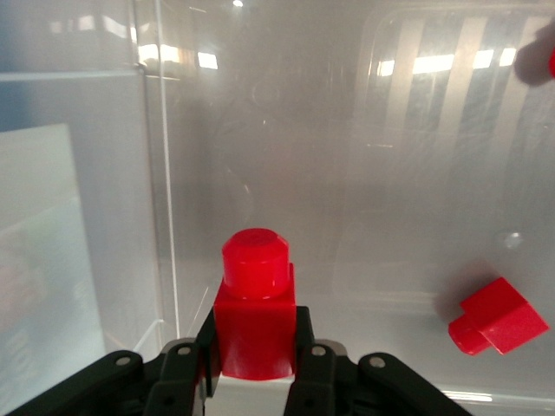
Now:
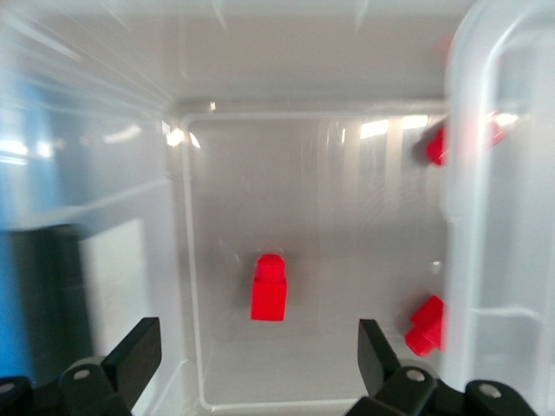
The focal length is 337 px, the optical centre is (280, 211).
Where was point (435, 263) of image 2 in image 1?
[514, 235]
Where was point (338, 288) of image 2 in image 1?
[369, 253]
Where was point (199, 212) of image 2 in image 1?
[182, 129]
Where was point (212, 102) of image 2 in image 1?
out of view
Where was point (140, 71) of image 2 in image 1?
out of view
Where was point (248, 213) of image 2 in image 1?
[252, 136]
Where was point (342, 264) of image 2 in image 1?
[380, 223]
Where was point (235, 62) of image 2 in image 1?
out of view
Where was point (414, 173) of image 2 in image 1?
[514, 97]
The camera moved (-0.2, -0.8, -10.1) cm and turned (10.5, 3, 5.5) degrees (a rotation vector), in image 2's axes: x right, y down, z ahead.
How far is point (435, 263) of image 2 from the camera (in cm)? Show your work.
Same point in image 1: (514, 235)
Lens distortion: small
Corrected for the turn = (514, 235) rotated by (-10.5, -3, -5.5) degrees = (498, 275)
Shift in x = 498 − 435 = 63 px
Pixels from centre = 498 − 280 = 218 px
Depth = (focal length × move right − pixels from centre × move ahead) / shift = (337 × (-0.2) − 218 × (-10.1)) / 63 = (-67.4 − (-2201.8)) / 63 = 2134.4 / 63 = 33.9 cm
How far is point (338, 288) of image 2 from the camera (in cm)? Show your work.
Same point in image 1: (369, 253)
Lens distortion: small
Corrected for the turn = (369, 253) rotated by (-10.5, -3, -5.5) degrees = (360, 309)
Shift in x = 360 − 338 = 22 px
Pixels from centre = 360 − 280 = 80 px
Depth = (focal length × move right − pixels from centre × move ahead) / shift = (337 × (-0.2) − 80 × (-10.1)) / 22 = (-67.4 − (-808)) / 22 = 740.6 / 22 = 33.7 cm
